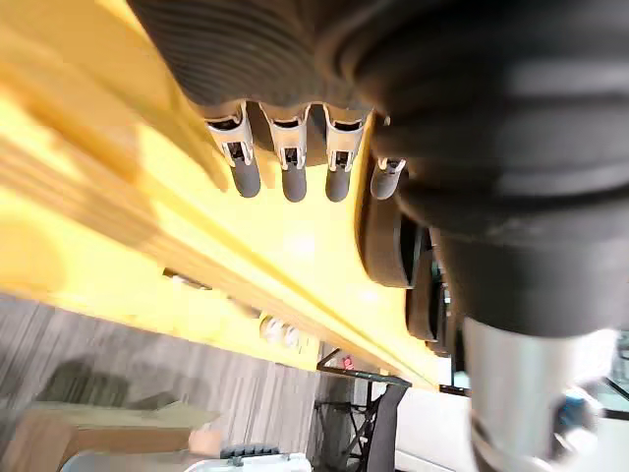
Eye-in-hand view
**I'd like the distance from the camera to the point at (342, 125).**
10.8 centimeters.

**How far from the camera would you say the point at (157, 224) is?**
11.3 centimeters.

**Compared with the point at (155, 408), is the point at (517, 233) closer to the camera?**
Yes.

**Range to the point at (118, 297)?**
56.0 centimeters.

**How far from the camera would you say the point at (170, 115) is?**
11.2 centimeters.

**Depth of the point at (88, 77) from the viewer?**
8.8 centimeters.

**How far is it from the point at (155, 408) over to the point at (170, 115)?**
93.5 centimeters.

